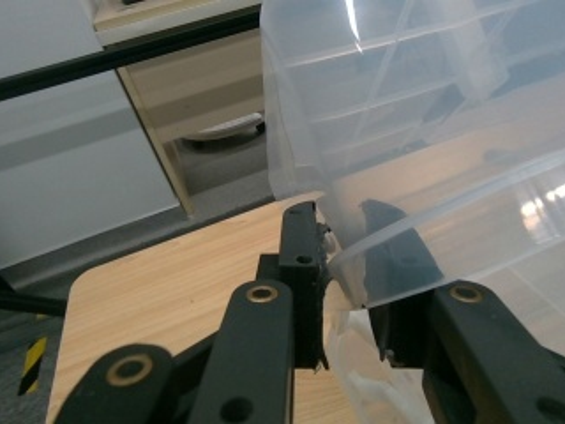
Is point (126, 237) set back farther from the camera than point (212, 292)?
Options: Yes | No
Yes
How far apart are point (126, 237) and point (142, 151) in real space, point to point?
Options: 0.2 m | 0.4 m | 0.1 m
0.4 m
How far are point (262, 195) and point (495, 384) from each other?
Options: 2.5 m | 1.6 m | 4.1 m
1.6 m
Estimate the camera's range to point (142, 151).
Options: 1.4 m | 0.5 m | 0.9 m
1.4 m
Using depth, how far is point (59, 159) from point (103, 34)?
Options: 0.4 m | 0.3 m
0.4 m
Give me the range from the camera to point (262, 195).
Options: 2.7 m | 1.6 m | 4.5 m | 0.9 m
1.6 m
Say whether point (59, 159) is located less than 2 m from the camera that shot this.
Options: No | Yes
Yes
